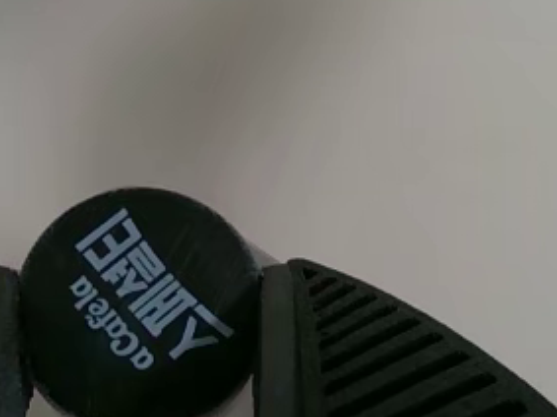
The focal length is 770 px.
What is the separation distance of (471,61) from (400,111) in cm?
4.2

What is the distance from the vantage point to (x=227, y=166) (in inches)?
12.35

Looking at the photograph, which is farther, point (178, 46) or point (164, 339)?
point (178, 46)

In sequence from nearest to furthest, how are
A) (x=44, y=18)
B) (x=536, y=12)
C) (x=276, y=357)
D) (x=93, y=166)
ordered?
(x=276, y=357)
(x=93, y=166)
(x=44, y=18)
(x=536, y=12)

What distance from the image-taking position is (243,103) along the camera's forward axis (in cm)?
32.4

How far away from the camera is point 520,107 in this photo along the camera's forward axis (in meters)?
0.34

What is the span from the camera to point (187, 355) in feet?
0.38

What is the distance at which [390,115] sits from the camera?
332 mm

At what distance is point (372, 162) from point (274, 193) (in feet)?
0.14

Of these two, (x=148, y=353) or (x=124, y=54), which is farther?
(x=124, y=54)

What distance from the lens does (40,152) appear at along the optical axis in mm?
305

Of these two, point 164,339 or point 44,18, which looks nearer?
point 164,339

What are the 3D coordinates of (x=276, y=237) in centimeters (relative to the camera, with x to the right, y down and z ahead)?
(-0.1, 1.1, 30.6)

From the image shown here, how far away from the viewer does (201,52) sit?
0.33 metres

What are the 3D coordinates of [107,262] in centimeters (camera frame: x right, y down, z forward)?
(-2.7, 0.9, 12.0)

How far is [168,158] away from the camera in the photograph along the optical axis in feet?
1.02

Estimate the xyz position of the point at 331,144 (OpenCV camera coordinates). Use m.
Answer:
(0.021, -0.027, 0.323)

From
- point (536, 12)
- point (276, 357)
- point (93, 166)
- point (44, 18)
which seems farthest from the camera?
point (536, 12)

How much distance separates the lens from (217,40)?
334 millimetres

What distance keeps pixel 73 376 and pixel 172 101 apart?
8.54 inches

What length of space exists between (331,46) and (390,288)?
0.11 meters

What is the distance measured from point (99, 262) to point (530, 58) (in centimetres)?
27.9

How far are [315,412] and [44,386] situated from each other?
50 millimetres
